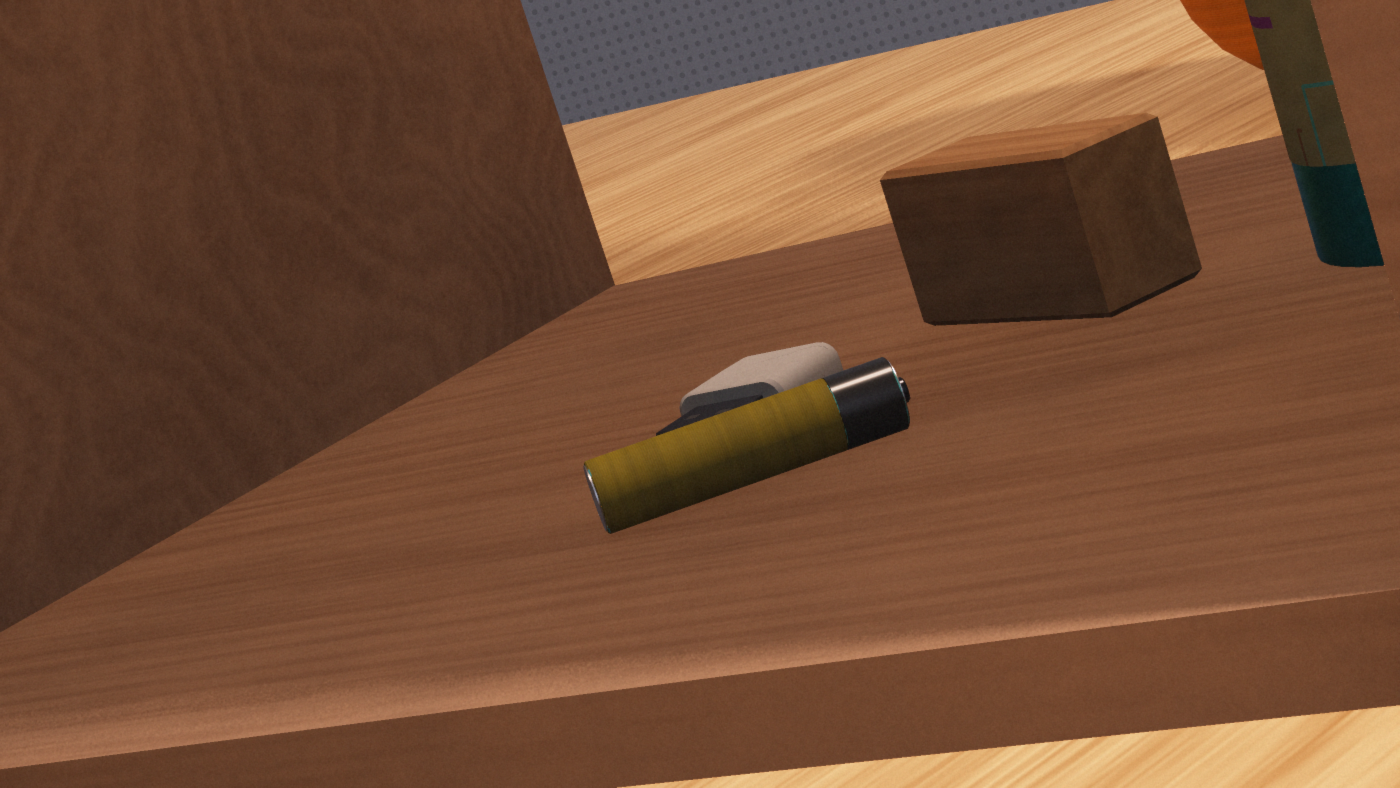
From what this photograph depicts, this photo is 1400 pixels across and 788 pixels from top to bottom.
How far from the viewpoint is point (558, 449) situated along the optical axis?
462mm

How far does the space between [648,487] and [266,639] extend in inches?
2.27

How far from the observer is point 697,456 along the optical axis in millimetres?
388

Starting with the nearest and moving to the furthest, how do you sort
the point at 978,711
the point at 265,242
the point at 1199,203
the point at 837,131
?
the point at 978,711 → the point at 1199,203 → the point at 265,242 → the point at 837,131

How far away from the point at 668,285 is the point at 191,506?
12.9 centimetres

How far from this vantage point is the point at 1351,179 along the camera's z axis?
40.0 centimetres

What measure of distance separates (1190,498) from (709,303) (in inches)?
9.55

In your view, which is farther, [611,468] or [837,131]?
[837,131]

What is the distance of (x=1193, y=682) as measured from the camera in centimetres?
28.2

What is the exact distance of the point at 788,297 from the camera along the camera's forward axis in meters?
0.532

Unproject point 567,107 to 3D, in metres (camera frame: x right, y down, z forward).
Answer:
(-0.175, -0.378, 3.818)

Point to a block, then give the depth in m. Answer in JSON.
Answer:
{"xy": [1043, 223], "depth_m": 0.428}

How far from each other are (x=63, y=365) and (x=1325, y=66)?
8.45 inches

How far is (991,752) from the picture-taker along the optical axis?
0.295 meters

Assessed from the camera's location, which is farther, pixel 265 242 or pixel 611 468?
pixel 265 242

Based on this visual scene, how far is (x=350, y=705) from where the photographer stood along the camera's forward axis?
0.348 metres

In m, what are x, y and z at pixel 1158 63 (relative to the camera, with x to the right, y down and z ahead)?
(0.123, -0.089, 0.778)

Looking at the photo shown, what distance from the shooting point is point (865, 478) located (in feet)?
1.237
